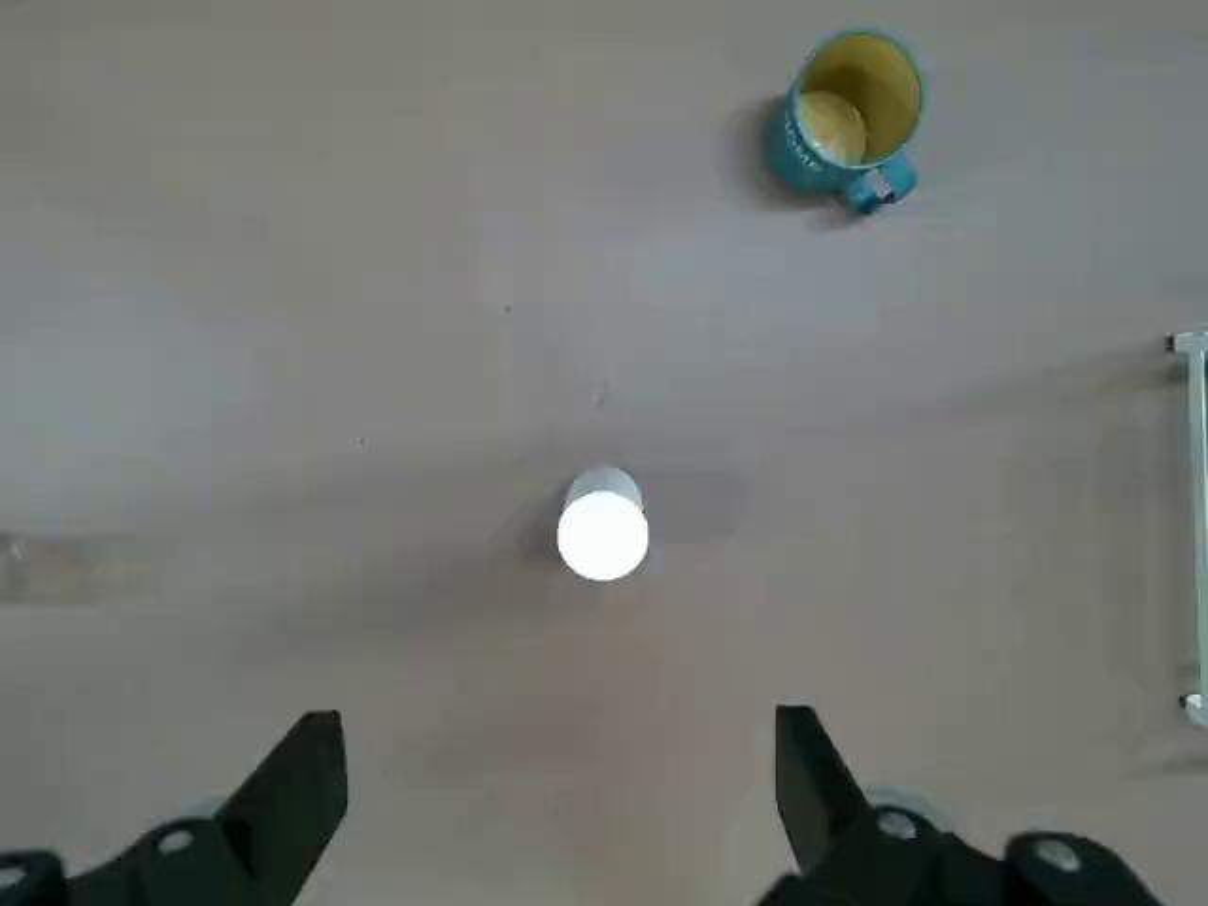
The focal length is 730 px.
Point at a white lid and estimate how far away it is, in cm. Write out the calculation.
Position in the image: (601, 527)
Endpoints: (557, 536), (648, 536)
Span in pixels = 648 − 557 = 91 px
Real span ≈ 5.7 cm
Depth = focal length × real span ÷ span in pixels = 730 × 5.7 ÷ 91 = 45.7 cm
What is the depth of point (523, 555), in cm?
58.1
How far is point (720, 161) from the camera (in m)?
0.538
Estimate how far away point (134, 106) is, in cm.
53.9
